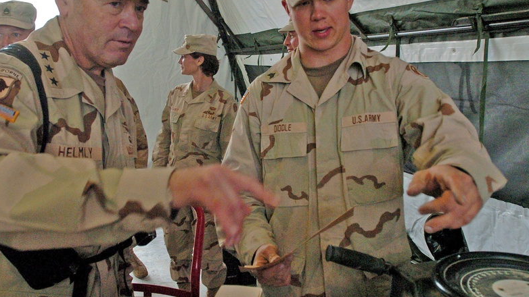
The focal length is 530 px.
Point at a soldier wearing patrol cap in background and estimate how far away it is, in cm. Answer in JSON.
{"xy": [343, 151], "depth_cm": 154.1}
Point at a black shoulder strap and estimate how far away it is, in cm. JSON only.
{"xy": [37, 75], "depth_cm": 113.9}
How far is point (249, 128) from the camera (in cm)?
168.0
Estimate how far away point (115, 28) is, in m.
1.28
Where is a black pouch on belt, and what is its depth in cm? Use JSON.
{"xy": [43, 264], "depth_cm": 109.2}
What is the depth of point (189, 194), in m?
0.86
